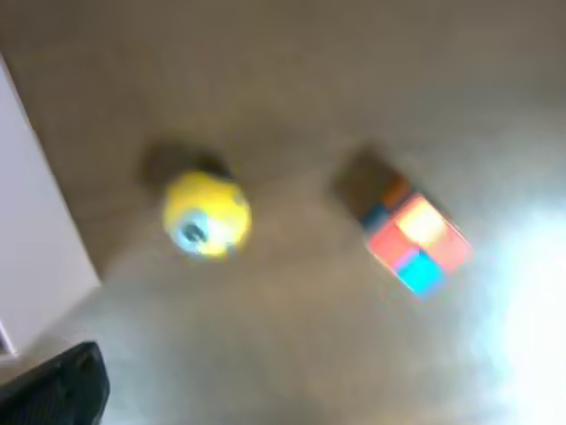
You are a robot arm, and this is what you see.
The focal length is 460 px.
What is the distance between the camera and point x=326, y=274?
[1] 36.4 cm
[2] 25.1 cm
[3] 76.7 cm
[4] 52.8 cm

1

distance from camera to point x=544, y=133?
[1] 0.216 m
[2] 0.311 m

2

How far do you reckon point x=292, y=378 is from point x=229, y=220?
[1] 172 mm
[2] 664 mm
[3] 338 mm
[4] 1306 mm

1

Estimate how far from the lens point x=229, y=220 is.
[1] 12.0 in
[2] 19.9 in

1

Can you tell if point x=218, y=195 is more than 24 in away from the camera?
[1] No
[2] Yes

1

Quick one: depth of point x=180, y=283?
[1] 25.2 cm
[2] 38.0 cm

2

